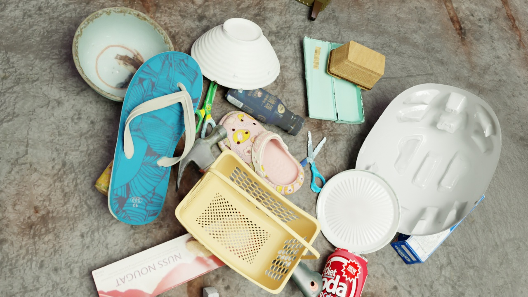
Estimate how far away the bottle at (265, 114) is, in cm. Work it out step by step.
Opposite edges: (230, 88), (300, 130)
True span ≈ 15.9 cm
Apparent span = √((300 − 230)² + (130 − 88)²) = 82 px
Focal length ≈ 380 px
Distance from the camera = focal length × true span ÷ apparent span = 380 × 15.9 ÷ 82 = 73.7 cm
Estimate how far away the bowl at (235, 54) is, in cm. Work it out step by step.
Opposite edges: (216, 26), (256, 89)
True span ≈ 14.1 cm
Apparent span = √((256 − 216)² + (89 − 26)²) = 75 px
Distance from the camera = focal length × true span ÷ apparent span = 380 × 14.1 ÷ 75 = 71.4 cm
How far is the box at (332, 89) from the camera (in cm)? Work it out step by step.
Opposite edges: (329, 42), (337, 122)
True span ≈ 17.5 cm
Apparent span = √((337 − 329)² + (122 − 42)²) = 80 px
Distance from the camera = focal length × true span ÷ apparent span = 380 × 17.5 ÷ 80 = 83.1 cm
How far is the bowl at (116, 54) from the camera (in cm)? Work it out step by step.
Opposite edges: (85, 82), (150, 18)
True span ≈ 15.8 cm
Apparent span = √((150 − 85)² + (82 − 18)²) = 91 px
Distance from the camera = focal length × true span ÷ apparent span = 380 × 15.8 ÷ 91 = 66.0 cm
